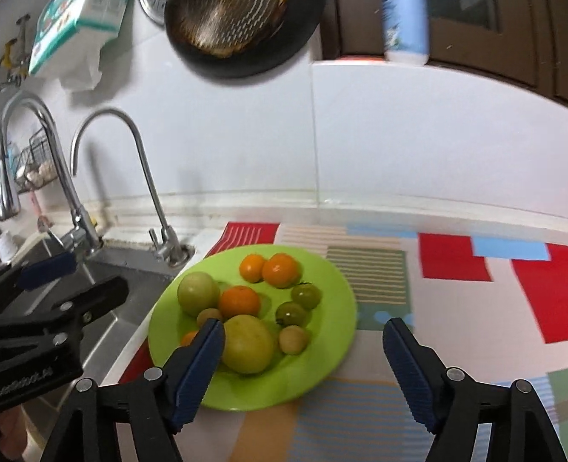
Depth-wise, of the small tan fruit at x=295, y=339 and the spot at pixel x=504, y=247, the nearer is the small tan fruit at x=295, y=339.
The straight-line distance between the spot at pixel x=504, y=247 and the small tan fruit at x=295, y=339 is 0.336 m.
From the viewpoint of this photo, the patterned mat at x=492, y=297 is 0.235 m away.
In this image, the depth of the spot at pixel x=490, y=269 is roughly 0.272 m.
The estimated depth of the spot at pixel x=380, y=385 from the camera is 0.183 m.
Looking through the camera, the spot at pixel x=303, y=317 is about 0.238 m away.
